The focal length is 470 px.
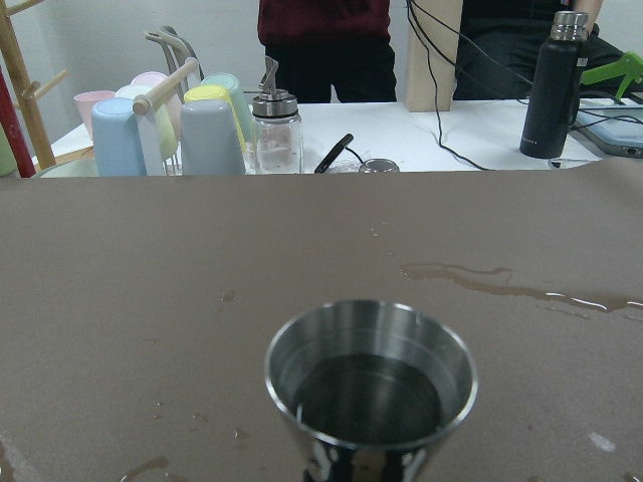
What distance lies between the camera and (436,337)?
0.187 m

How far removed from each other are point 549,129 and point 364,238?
1.822ft

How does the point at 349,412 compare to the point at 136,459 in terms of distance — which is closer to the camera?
the point at 349,412

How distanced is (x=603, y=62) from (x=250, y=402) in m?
1.406

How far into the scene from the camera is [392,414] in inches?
7.39

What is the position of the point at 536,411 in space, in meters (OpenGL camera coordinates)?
(0.107, -0.084, -0.233)

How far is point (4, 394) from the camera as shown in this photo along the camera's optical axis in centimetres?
24.7

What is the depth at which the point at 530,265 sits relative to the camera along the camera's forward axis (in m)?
0.342

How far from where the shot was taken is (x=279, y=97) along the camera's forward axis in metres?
0.516

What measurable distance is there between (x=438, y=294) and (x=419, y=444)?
183mm

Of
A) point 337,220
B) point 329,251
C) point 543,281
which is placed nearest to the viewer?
point 543,281

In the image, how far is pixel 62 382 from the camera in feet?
0.831

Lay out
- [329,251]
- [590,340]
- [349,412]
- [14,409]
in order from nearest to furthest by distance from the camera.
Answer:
[349,412]
[14,409]
[590,340]
[329,251]

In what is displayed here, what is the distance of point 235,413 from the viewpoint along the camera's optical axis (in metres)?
0.234

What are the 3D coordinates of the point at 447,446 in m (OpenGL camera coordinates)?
(0.058, -0.094, -0.217)

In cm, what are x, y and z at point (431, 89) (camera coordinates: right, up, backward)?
(24.1, 33.9, -102.7)

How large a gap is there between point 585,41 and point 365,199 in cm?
52.9

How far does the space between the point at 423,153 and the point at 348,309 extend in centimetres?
68.7

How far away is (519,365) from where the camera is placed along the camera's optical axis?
0.851 ft

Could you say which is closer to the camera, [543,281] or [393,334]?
[393,334]

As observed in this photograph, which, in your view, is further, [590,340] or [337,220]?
[337,220]

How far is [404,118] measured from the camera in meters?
1.014

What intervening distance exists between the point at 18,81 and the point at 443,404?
2.436 feet
